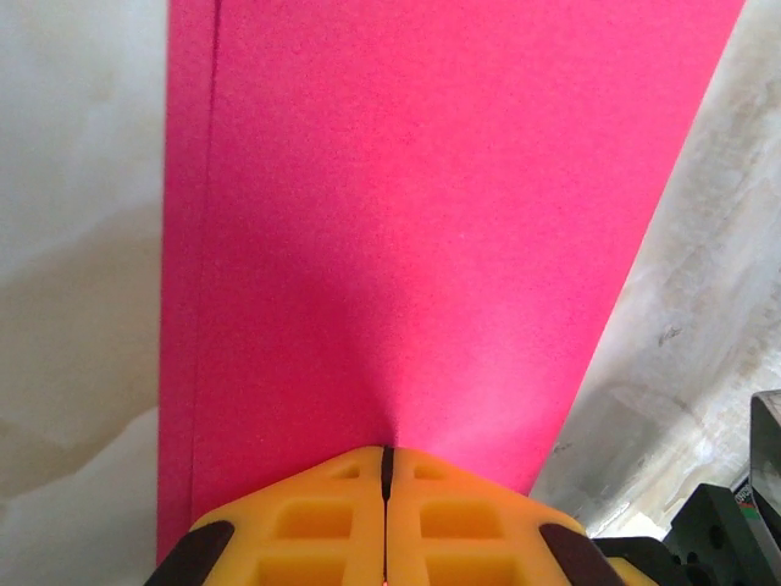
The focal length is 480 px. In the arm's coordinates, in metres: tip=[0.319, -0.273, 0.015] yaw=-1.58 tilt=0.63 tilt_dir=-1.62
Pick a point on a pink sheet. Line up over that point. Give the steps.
Pink sheet: at (413, 186)
Spot straight below the gripper: (381, 466)
Offset right in the picture ~ 0.003 m
Offset up in the picture ~ 0.055 m
Picture right, in the arm's axes = (cos(yaw), sin(yaw)) = (cos(-1.58), sin(-1.58)) = (-0.009, -1.000)
Picture up, in the arm's axes = (-sin(yaw), cos(yaw)) = (1.000, -0.009)
Move = offset right * picture right + offset up * picture up = 0.003 * (-0.009, -1.000) + 0.055 * (1.000, -0.009) = (0.055, -0.003) m
Goal = tip + move = (0.319, -0.273) + (0.055, -0.003) = (0.374, -0.276) m
Distance to move = sqrt(0.055**2 + (-0.003)**2) = 0.055 m
Lined up before moving (within 0.02 m)? 0.055 >= 0.02, so no
